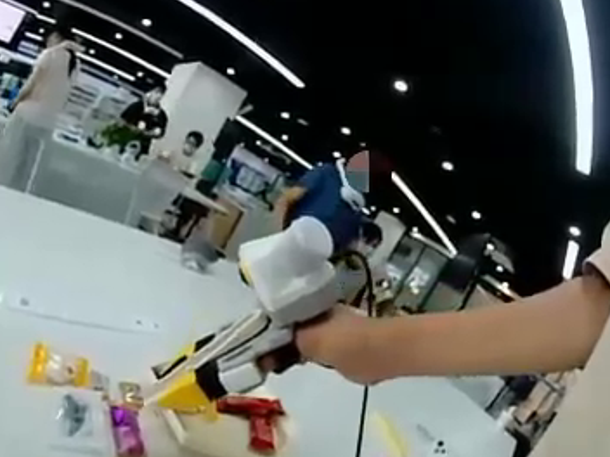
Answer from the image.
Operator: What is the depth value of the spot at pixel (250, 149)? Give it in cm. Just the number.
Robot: 557.6
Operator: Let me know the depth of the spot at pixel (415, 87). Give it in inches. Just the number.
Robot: 145.3
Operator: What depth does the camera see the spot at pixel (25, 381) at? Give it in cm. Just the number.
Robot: 27.1
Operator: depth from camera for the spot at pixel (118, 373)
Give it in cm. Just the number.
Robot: 39.0
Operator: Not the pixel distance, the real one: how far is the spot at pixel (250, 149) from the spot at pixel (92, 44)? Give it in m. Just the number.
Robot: 3.257
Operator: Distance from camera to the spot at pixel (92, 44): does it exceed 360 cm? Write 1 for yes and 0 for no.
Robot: 1
